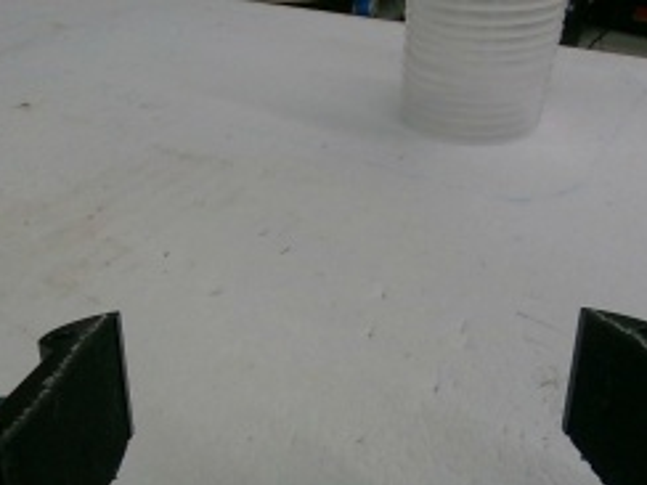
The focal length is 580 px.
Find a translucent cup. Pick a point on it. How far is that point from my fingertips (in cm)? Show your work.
Where the fingertips would meet: pixel (331, 350), depth ≈ 11.2 cm
Translucent cup: pixel (478, 46), depth ≈ 24.2 cm
Ahead = object depth - fingertip depth = 24.2 - 11.2 = 13.0 cm
Right of the fingertips ≈ 7.3 cm
Down from the fingertips ≈ -12.1 cm
Total distance = √(ahead² + right² + down²) = √(13.0² + 7.3² + (-12.1)²) = 19.2 cm
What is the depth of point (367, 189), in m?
0.243
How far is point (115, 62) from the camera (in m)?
0.387
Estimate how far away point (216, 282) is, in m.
0.201
